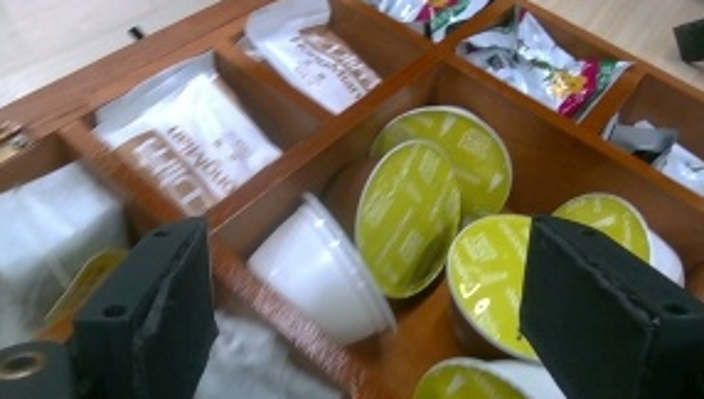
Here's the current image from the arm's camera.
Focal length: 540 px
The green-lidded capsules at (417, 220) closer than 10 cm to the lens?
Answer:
no
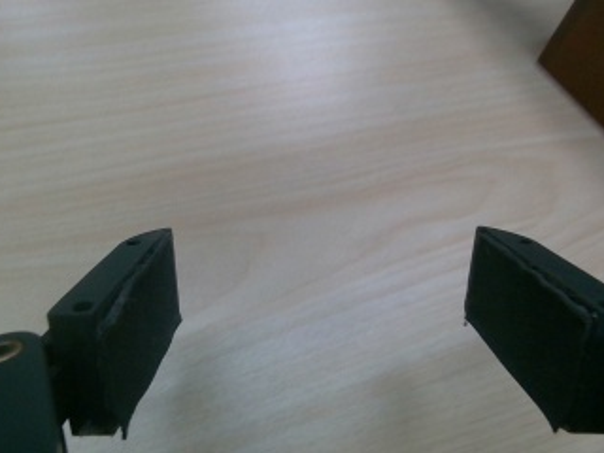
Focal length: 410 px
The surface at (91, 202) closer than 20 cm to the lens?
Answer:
yes
